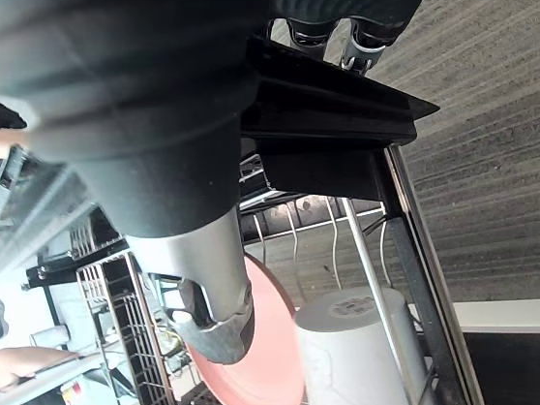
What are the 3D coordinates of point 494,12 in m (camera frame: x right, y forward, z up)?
(0.381, 0.510, 0.322)

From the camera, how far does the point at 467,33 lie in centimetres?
53.8

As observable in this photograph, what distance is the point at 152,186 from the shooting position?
2.41 inches

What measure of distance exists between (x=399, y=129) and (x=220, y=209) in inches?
3.91

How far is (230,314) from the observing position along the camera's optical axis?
87 mm

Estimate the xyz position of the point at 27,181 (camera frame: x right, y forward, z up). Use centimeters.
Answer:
(-13.3, 16.0, 1.1)

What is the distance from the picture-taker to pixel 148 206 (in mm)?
64

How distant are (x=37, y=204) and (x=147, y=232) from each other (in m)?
0.149

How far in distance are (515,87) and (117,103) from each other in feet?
2.189

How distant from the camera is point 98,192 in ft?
0.206

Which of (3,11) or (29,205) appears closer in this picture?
(3,11)

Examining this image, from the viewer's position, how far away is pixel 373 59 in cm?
11.8

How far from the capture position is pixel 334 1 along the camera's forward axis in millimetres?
71

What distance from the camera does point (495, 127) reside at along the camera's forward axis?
1.766ft

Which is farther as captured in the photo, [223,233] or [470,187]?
[470,187]

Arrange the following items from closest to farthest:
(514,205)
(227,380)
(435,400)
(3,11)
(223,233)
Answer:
1. (3,11)
2. (223,233)
3. (435,400)
4. (227,380)
5. (514,205)

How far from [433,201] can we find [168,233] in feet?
2.196

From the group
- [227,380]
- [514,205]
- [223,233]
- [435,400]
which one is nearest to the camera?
[223,233]

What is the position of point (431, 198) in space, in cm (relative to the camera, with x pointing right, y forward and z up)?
(34.4, 62.6, 0.9)

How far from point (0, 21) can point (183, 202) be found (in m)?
0.039

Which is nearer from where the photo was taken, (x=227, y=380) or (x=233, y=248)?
(x=233, y=248)

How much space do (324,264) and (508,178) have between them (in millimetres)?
469

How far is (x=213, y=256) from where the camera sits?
0.247ft
